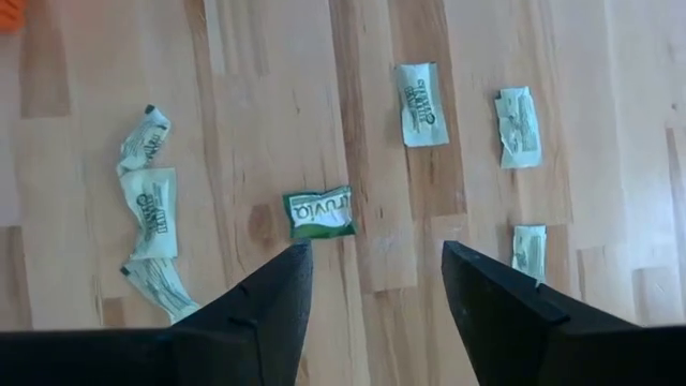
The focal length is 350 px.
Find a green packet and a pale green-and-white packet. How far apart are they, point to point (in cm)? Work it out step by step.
Green packet: at (317, 210), depth ≈ 24.5 cm
Pale green-and-white packet: at (518, 121), depth ≈ 26.4 cm
Gap across the image ≈ 16.5 cm
Depth gap = 26.4 - 24.5 = 1.9 cm
Straight-line distance = √(gap across the image² + depth gap²) = √(16.5² + 1.9²) = 16.6 cm
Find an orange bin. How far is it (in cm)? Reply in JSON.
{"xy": [8, 23], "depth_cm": 22.5}
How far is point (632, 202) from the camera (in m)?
0.278
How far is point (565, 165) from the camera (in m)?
0.272
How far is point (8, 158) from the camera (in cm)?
22.6
